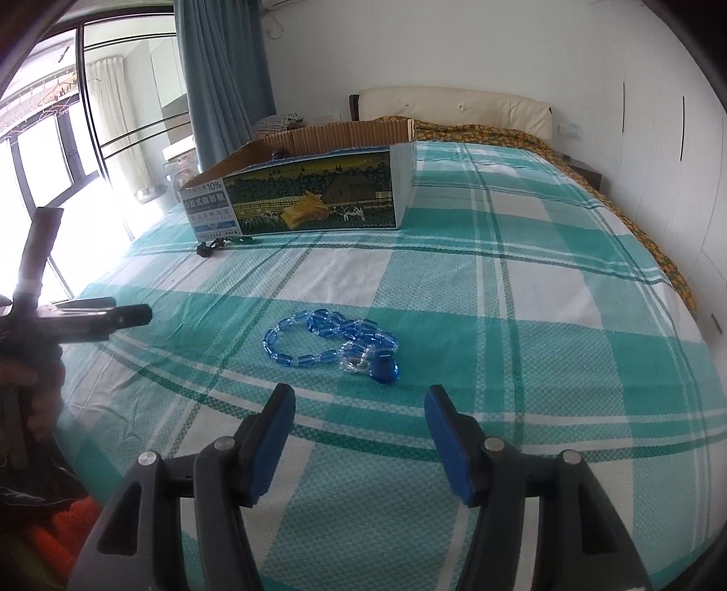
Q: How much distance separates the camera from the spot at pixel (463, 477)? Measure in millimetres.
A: 66 mm or so.
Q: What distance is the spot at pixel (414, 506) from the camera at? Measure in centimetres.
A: Estimated at 9.7 cm.
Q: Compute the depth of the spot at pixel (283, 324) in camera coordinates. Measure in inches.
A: Looks like 7.4 in.
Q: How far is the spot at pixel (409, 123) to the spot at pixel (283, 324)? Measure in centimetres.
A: The distance is about 33.8 cm.
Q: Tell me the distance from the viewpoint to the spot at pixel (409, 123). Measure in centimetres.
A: Roughly 32.9 cm from the viewpoint.
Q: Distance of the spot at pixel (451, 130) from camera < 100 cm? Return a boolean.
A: False
